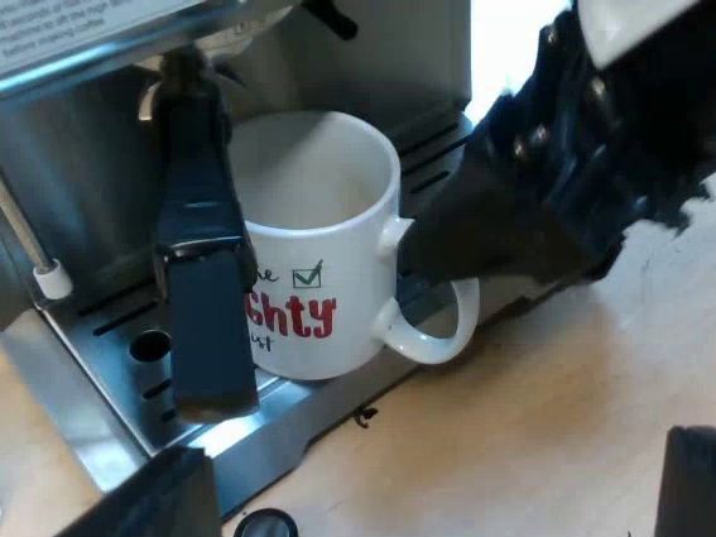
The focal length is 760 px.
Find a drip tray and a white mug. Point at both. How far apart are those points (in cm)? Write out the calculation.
Drip tray: pixel (114, 329), depth ≈ 36.8 cm
White mug: pixel (316, 173), depth ≈ 34.6 cm
Gap across the image ≈ 12.2 cm
Depth gap = 36.8 - 34.6 = 2.2 cm
Distance = √(gap across the image² + depth gap²) = √(12.2² + 2.2²) = 12.4 cm
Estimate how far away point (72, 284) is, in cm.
37.5
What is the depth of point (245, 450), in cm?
34.5
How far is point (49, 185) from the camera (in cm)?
33.4
